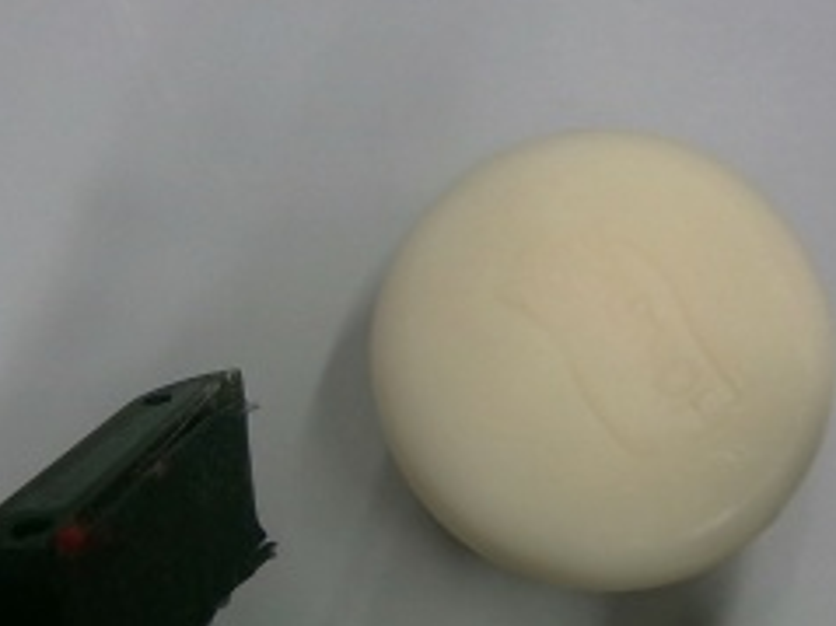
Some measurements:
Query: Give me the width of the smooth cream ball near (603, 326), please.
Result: 6.2 cm
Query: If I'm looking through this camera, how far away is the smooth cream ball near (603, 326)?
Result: 9.9 cm
